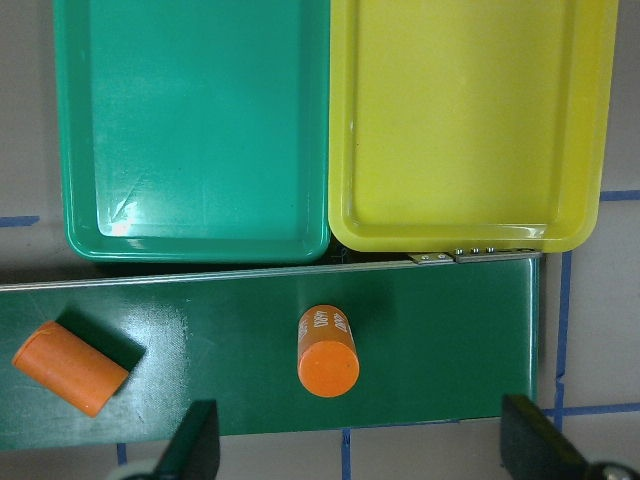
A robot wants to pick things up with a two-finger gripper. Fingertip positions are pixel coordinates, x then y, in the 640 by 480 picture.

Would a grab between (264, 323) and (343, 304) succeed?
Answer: No

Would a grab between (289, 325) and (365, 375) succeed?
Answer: Yes

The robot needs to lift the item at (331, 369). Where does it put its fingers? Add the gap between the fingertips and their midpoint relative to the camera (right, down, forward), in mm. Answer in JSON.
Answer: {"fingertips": [[284, 356], [366, 344]], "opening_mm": 66, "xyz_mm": [3, 88, 372]}

